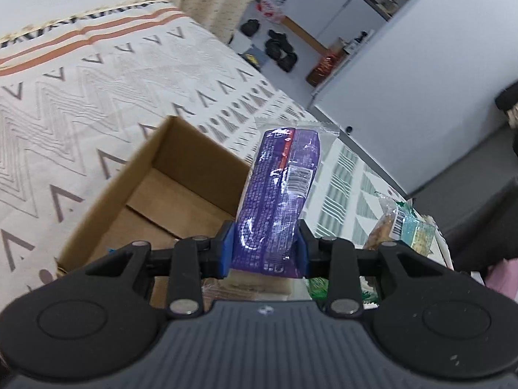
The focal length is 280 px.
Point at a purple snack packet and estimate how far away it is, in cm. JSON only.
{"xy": [287, 158], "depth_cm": 15.5}
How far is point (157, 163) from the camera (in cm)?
32.9
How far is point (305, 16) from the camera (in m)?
2.443
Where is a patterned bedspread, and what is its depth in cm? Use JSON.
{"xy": [68, 98], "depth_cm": 31.9}
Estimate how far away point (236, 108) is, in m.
0.546
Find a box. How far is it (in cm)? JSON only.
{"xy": [178, 188], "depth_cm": 33.9}
